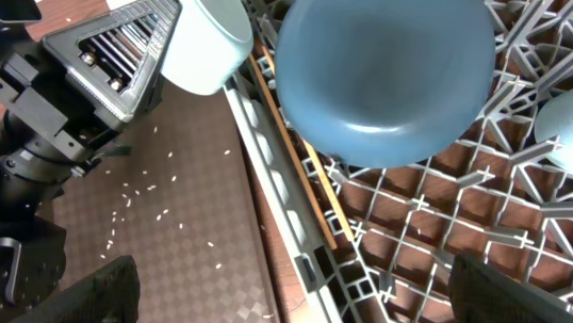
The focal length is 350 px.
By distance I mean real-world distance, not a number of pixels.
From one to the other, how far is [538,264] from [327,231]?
19.6cm

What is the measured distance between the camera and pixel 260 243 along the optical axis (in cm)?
38.6

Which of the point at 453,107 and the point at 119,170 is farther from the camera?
the point at 119,170

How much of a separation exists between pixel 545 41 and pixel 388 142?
212 mm

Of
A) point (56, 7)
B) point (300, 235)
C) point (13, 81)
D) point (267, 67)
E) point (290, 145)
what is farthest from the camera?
point (56, 7)

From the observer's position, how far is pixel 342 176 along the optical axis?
0.359 metres

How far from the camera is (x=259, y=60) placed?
0.408m

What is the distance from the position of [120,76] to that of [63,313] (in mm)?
185

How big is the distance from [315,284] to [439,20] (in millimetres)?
232

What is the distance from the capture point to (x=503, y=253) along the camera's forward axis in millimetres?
321

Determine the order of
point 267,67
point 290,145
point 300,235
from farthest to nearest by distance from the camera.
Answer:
point 267,67 > point 290,145 > point 300,235

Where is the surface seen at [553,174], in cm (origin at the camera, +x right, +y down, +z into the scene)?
(24.9, 1.2, 31.3)

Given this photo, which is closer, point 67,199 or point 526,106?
point 526,106

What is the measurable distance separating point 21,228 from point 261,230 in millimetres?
217

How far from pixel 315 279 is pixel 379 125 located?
137 millimetres

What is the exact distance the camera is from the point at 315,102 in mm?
283

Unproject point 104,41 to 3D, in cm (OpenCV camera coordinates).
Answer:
(-11.1, -7.4, 21.3)

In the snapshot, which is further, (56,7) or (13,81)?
(56,7)

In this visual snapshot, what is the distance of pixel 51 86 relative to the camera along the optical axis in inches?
8.08

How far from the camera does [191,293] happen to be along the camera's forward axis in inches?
15.92

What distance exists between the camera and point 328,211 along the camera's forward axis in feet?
1.171

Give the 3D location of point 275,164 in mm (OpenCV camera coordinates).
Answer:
(-10, 3, 323)

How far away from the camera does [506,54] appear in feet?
1.097
